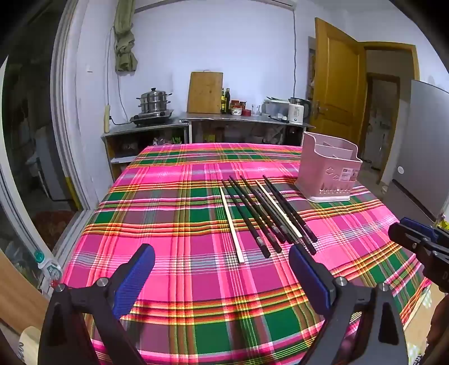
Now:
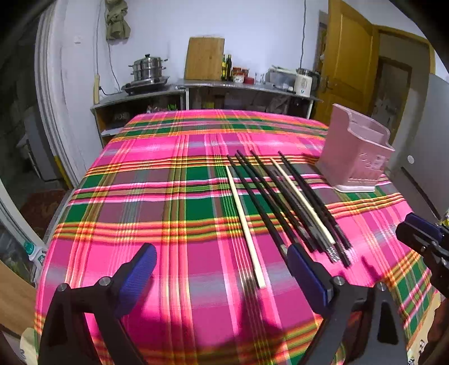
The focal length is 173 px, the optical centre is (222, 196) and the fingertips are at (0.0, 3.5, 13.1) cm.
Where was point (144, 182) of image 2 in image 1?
[159, 198]
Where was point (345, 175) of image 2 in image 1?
[316, 188]
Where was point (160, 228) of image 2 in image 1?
[171, 227]
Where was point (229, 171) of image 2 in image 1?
[222, 191]
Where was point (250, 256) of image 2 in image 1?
[234, 244]
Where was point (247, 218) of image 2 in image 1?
[233, 221]
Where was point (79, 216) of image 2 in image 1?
[107, 219]
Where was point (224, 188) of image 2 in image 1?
[217, 202]
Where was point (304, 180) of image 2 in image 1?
[281, 195]
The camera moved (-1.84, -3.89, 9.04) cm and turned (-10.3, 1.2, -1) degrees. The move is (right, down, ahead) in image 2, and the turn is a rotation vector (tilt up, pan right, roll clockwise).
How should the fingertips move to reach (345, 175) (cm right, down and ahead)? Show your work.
Same point in image 1: (316, 188)
Lens distortion: too large to triangulate
Estimated depth: about 25.2 cm
Right of the camera: about 22.1 cm
Down from the camera: about -3.9 cm
Offset = (right, down, depth) - fingertips = (22.1, -3.9, 25.2) - (0.0, 3.5, 13.1) = (22.1, -7.4, 12.1) cm
Would the fingertips close on that exact spot? no
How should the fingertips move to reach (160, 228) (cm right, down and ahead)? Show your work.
Same point in image 1: (171, 227)
Lens distortion: small
Without the rotation = (171, 227) rotated by (10.3, -1.2, 1) degrees = (168, 195)
Disparity in y = 195 - 228 = -33 px
Pixels from centre = 195 - 196 = -1 px
Depth = (focal length * move down - pixels from centre * move ahead) / disparity = (173 * (-3.89) - (-1) * 9.04) / (-33) = (-672.97 - (-9.04)) / (-33) = -663.93 / (-33) = 20.1 cm
Right of the camera: about -7.6 cm
Down from the camera: about 4.0 cm
Offset = (right, down, depth) - fingertips = (-7.6, 4.0, 20.1) - (0.0, 3.5, 13.1) = (-7.6, 0.5, 7.0) cm
Would the fingertips close on that exact spot? no
